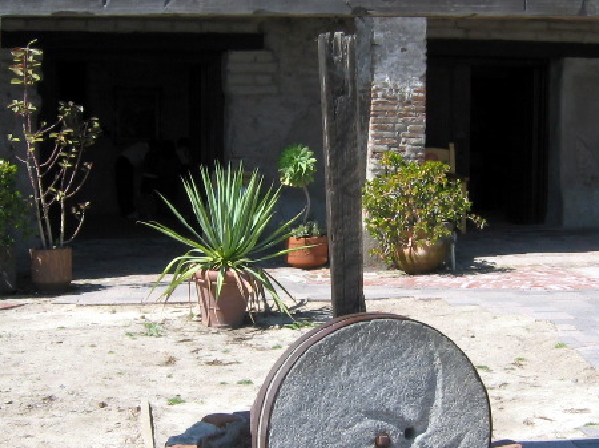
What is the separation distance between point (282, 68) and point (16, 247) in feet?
10.8

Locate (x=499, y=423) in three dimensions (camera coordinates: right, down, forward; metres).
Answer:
(1.02, 1.02, 5.20)

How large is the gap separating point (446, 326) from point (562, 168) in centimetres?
527

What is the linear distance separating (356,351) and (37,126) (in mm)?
8171

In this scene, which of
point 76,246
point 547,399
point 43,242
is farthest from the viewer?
point 76,246

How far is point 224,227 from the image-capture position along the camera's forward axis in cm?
735

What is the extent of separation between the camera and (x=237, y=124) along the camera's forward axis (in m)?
10.7

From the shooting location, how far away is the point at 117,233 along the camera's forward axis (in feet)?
40.7

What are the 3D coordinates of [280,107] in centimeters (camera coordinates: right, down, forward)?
(-20, -122, 1077)

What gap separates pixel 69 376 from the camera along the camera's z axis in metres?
6.15

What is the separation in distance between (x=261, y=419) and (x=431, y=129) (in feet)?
36.1

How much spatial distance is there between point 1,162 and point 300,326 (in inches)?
121

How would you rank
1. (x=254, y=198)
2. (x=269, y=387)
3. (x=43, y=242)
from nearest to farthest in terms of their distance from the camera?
(x=269, y=387), (x=254, y=198), (x=43, y=242)

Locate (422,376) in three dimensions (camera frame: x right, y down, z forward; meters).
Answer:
(0.48, 0.59, 3.97)

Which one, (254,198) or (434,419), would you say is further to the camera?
(254,198)

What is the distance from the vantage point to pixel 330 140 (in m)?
3.92

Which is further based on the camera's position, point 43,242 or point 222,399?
point 43,242

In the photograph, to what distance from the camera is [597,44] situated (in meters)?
11.8

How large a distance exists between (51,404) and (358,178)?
2547mm

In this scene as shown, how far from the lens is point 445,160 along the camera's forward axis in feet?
35.4

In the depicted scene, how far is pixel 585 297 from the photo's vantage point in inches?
325

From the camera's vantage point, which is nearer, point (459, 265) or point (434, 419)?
point (434, 419)

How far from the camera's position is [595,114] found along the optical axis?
11942mm
